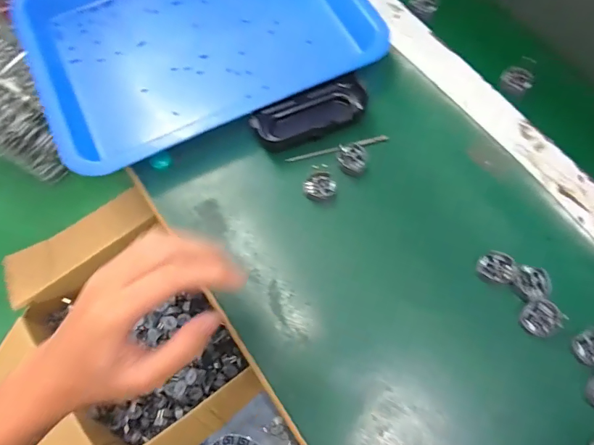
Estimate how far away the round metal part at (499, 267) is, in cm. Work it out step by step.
Edge pixels: (475, 267), (517, 267)
Physical size: about 3.5 cm
Apparent size = 517 - 475 = 42 px
Focal length: about 410 px
Distance from the camera = focal length * physical size / apparent size = 410 * 3.5 / 42 = 34.2 cm
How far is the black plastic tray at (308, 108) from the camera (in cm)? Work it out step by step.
Edge pixels: (257, 137), (366, 92)
Physical size: about 11.3 cm
Apparent size = sqrt((366 - 257)^2 + (137 - 92)^2) = 118 px
Distance from the camera = focal length * physical size / apparent size = 410 * 11.3 / 118 = 39.3 cm
